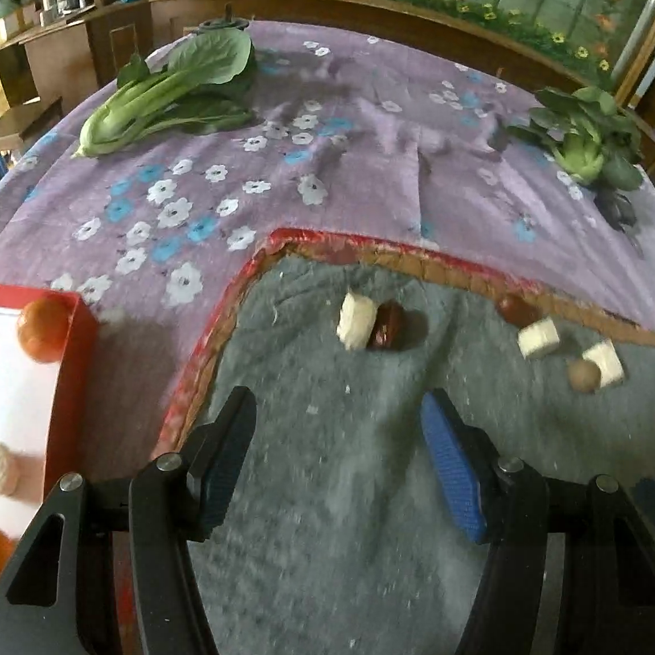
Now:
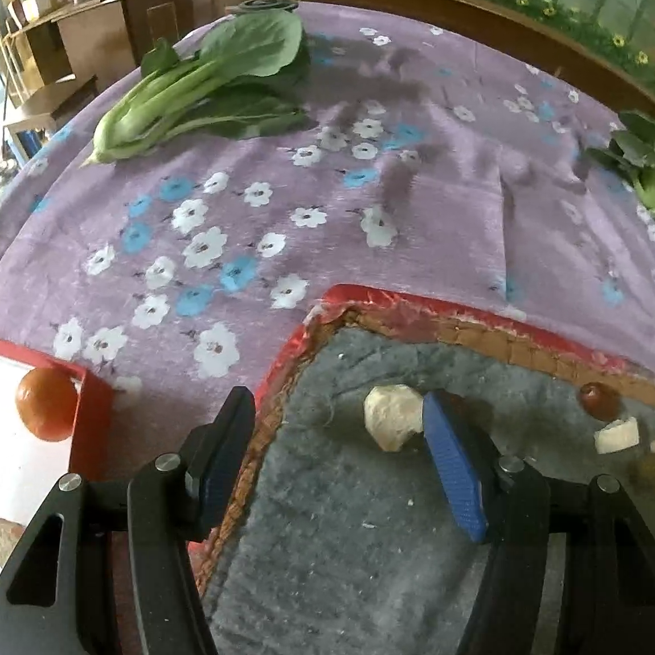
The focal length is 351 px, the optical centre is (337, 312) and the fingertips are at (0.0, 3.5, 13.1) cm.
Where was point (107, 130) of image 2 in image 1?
[92, 128]
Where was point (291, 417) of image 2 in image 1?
[243, 320]
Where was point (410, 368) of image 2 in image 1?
[338, 281]
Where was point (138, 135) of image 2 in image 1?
[116, 134]
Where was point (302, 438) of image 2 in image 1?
[252, 336]
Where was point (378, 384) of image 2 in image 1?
[312, 294]
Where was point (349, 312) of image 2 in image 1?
[288, 246]
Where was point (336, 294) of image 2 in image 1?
[277, 235]
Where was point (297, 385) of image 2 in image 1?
[248, 297]
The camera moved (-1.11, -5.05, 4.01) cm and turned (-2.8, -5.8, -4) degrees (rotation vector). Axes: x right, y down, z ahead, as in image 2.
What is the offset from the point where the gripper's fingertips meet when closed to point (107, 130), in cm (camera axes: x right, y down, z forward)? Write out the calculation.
In image 1: (92, 128)
Lens distortion: too large to triangulate
Estimated depth ≈ 18.4 cm
Right of the camera ≈ -16.2 cm
Down from the camera ≈ -12.9 cm
Offset = (right, down, depth) - fingertips = (-16.2, -12.9, 18.4) - (0.0, 3.5, 13.1) = (-16.2, -16.4, 5.3) cm
Would the fingertips close on that exact spot? no
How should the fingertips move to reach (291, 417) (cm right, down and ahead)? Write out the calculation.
In image 1: (243, 320)
Lens distortion: small
With the camera's turn undone = (243, 320) rotated by (2.8, 5.8, 4) degrees = (280, 298)
Parallax in y = 298 - 417 = -119 px
Pixels from centre = 298 - 312 = -14 px
Depth = (focal length * move down - pixels from centre * move ahead) / parallax = (351 * (-5.05) - (-14) * 4.01) / (-119) = (-1772.55 - (-56.14)) / (-119) = -1716.41 / (-119) = 14.4 cm
Right of the camera ≈ -2.0 cm
Down from the camera ≈ 4.5 cm
Offset = (right, down, depth) - fingertips = (-2.0, 4.5, 14.4) - (0.0, 3.5, 13.1) = (-2.0, 1.0, 1.3) cm
Would the fingertips close on that exact spot? maybe
